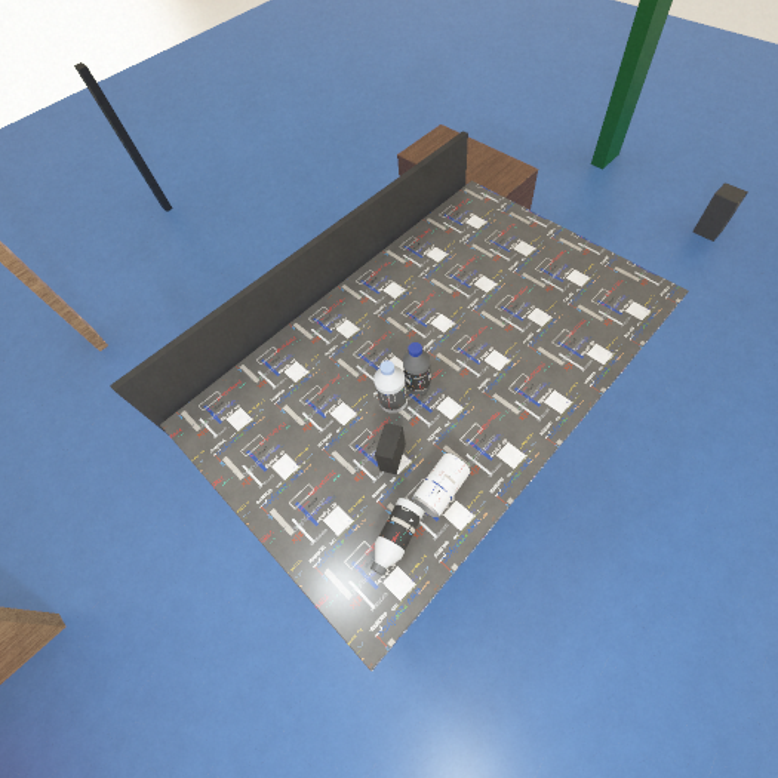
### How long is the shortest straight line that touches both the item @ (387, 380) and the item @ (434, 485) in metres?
about 0.159 meters

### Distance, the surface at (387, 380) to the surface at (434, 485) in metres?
about 0.241 meters

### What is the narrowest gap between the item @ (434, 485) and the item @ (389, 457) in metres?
about 0.065 meters

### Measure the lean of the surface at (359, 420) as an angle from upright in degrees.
about 90°

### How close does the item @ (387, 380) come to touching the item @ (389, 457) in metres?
about 0.070 meters

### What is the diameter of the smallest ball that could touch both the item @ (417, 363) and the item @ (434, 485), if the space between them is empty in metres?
about 0.176 meters

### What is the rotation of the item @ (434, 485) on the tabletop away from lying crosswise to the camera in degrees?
about 52°

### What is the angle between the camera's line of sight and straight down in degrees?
about 31°

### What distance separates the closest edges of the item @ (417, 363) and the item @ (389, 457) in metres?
about 0.131 meters

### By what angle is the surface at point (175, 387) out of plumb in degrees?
about 0°

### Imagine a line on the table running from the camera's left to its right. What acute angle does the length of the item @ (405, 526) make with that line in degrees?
about 61°

